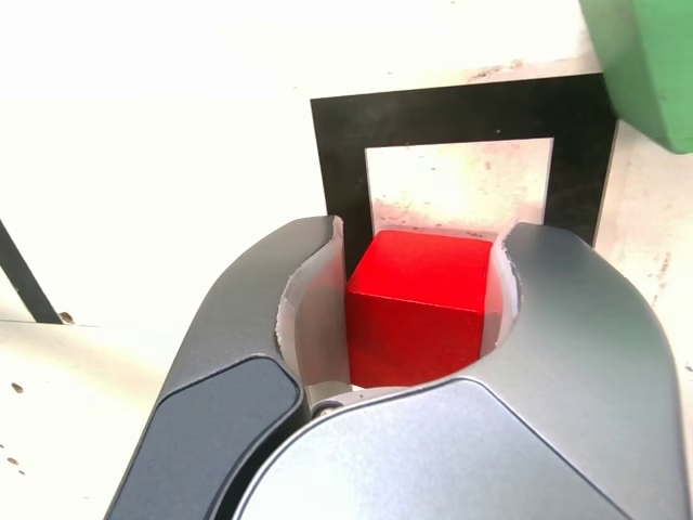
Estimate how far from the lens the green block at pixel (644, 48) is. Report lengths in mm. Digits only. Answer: 86
